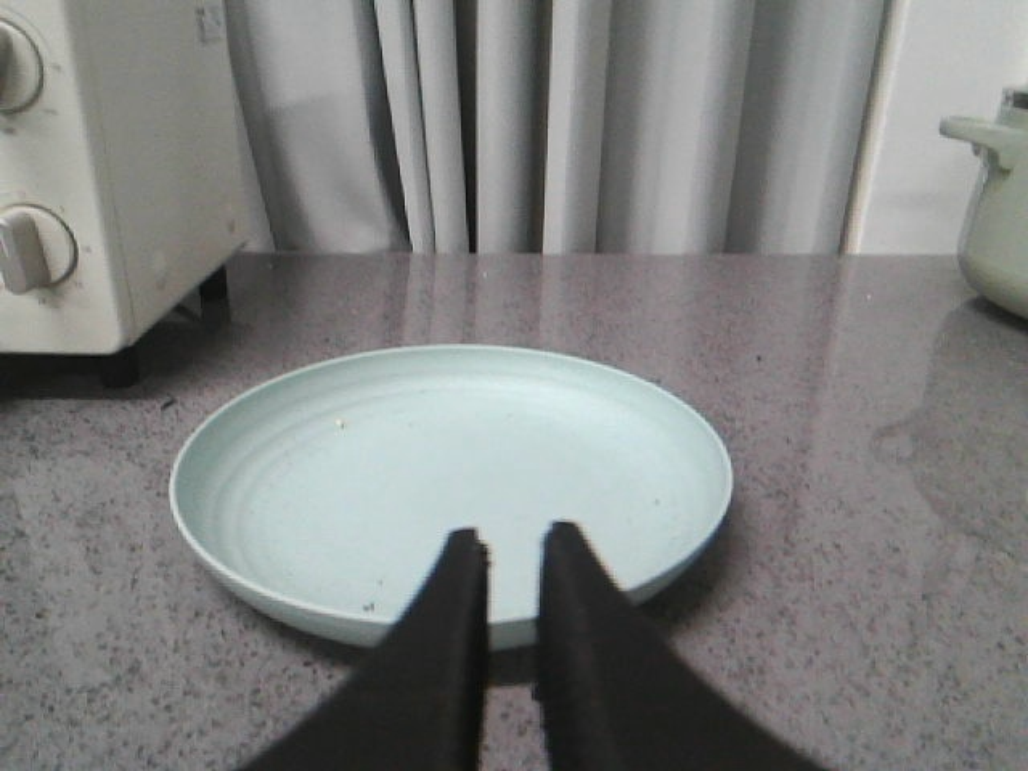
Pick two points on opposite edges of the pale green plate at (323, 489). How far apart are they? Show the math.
True size ≈ 18.5 cm
Opposite edges: (170, 489), (726, 502)
Size in pixels = √((726 - 170)² + (502 - 489)²) = 556 px
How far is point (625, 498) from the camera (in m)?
0.30
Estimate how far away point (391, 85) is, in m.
0.63
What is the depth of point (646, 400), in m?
0.35
